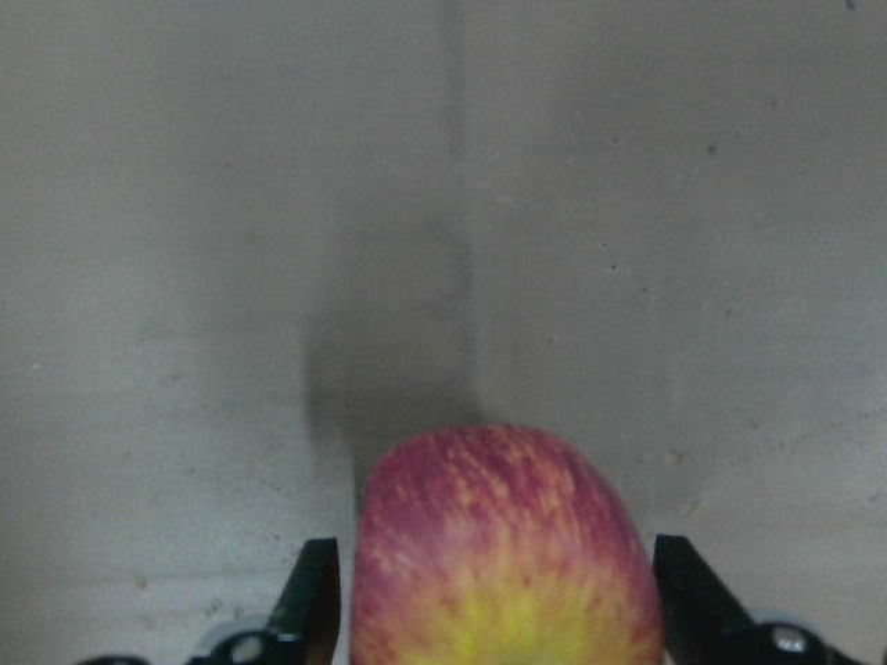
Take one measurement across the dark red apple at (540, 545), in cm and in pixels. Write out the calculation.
Actual size ≈ 5.0 cm
Endpoints: (358, 545), (640, 545)
Apparent size = 640 − 358 = 282 px
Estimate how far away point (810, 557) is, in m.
0.17
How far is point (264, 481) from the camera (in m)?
0.16
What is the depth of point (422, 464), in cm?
11.8
